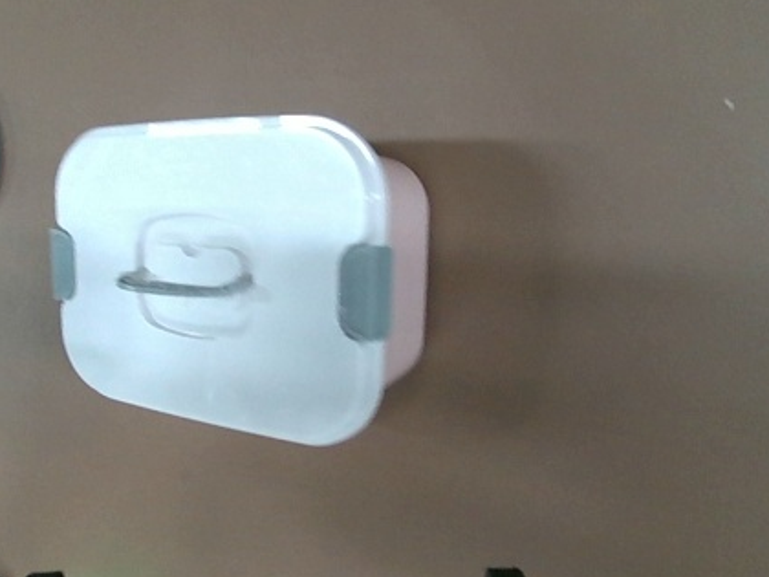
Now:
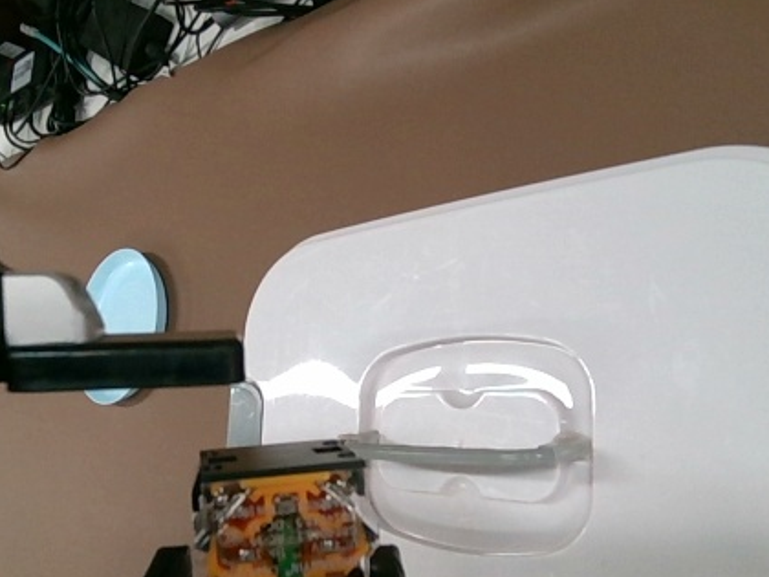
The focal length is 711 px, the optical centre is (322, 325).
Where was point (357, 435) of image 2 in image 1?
[133, 271]
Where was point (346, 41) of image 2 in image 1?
out of view
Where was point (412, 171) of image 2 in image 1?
[181, 44]
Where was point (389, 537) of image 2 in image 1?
[158, 330]
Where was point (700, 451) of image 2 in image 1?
[298, 286]
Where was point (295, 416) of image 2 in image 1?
[96, 256]
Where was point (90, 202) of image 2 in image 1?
out of view
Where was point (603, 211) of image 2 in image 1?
[259, 147]
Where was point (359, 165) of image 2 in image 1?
[141, 31]
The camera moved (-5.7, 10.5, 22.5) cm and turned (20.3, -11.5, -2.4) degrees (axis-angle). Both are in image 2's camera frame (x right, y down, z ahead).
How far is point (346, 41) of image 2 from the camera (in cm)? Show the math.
In image 1: out of view, so can't triangulate
Depth by eye ≈ 64.8 cm
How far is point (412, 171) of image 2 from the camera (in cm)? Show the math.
In image 1: (181, 44)
Lens distortion: small
With the camera's turn undone = (181, 44) rotated by (-20.3, 11.5, 2.4) degrees = (337, 310)
Parallax in y = 310 − 171 = 139 px
Pixels from centre = 310 − 325 = -15 px
Depth = (focal length × move down − pixels from centre × move ahead) / parallax = (711 × 10.5 − (-15) × 22.5) / 139 = (7465.5 − (-337.5)) / 139 = 7803 / 139 = 56.1 cm
